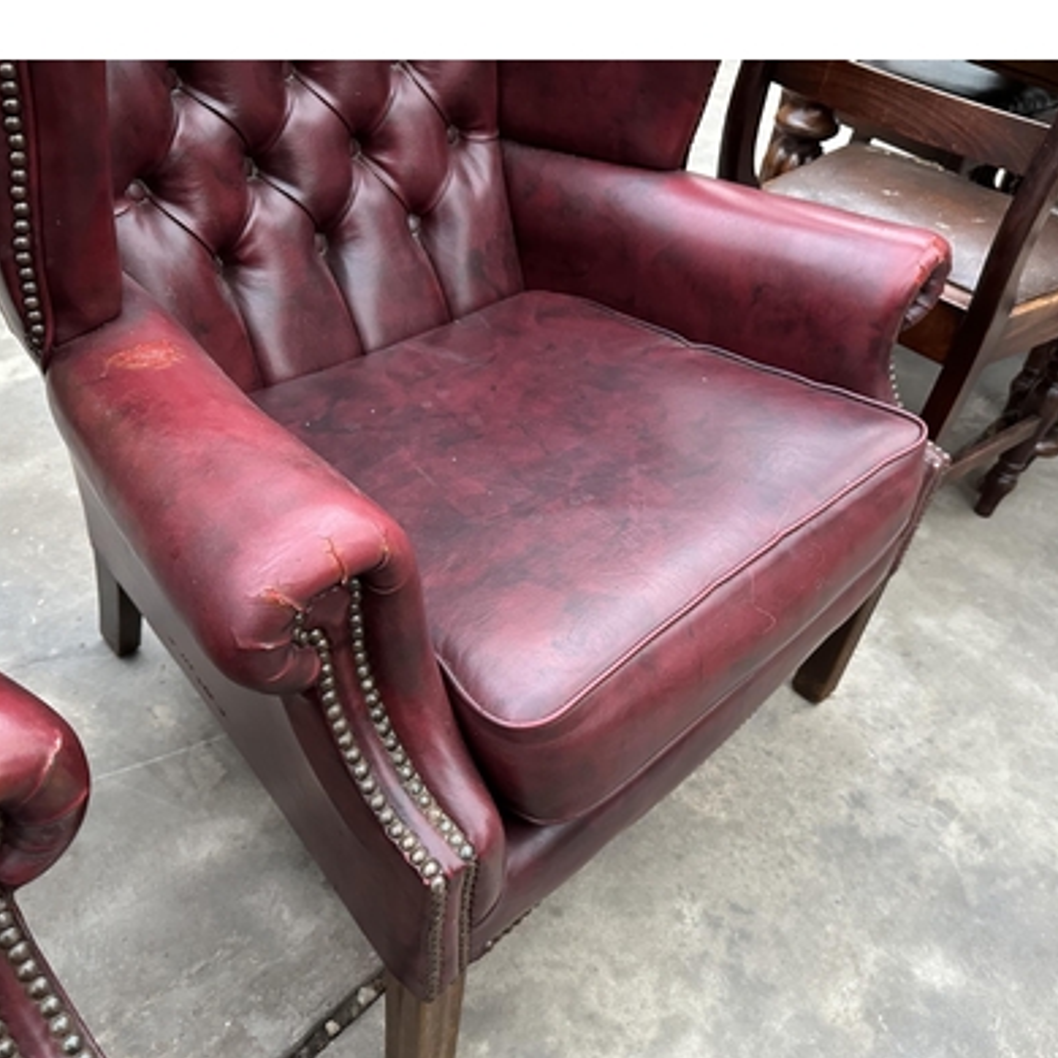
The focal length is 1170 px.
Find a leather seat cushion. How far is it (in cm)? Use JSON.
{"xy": [606, 522], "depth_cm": 103.7}
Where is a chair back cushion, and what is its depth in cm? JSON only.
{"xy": [310, 202], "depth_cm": 125.7}
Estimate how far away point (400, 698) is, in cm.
86.2
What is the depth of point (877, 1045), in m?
1.20
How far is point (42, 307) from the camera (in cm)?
93.6
